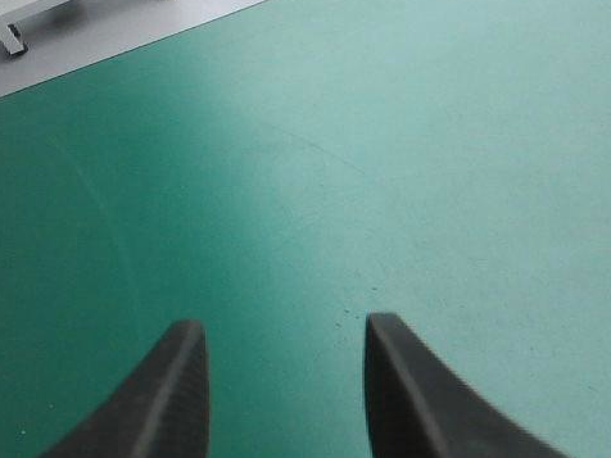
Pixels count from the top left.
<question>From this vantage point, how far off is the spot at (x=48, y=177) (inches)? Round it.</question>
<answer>approximately 26 inches</answer>
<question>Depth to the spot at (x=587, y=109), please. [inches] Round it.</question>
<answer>approximately 23 inches</answer>
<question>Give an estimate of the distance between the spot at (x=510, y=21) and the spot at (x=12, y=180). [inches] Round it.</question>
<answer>approximately 22 inches</answer>
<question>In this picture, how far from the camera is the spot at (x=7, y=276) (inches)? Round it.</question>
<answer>approximately 24 inches</answer>
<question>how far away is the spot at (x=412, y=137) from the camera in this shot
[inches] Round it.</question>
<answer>approximately 24 inches</answer>
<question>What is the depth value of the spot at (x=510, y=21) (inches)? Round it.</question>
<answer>approximately 26 inches</answer>
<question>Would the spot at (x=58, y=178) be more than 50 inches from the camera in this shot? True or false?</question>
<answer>false</answer>
